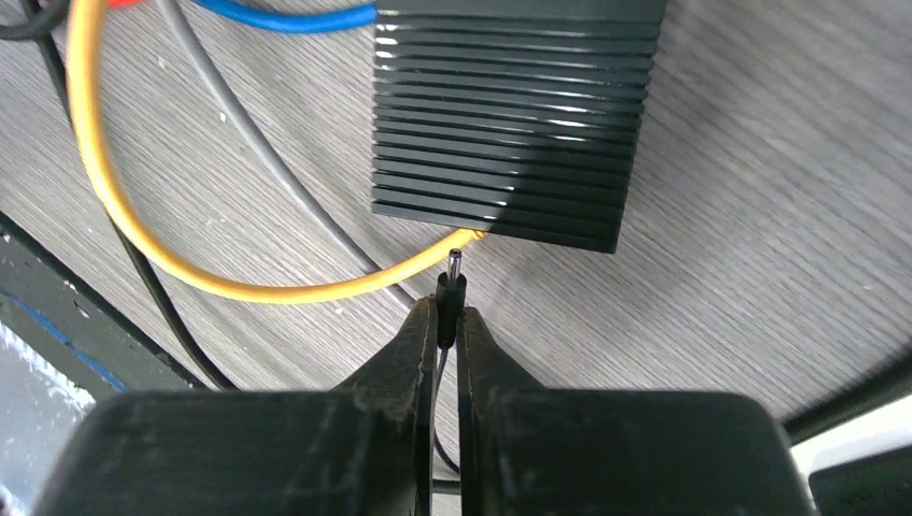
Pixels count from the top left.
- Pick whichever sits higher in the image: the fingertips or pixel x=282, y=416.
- The fingertips.
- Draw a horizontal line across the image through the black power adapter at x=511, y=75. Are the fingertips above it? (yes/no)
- No.
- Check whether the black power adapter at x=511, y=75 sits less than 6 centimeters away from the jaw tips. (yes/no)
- No.
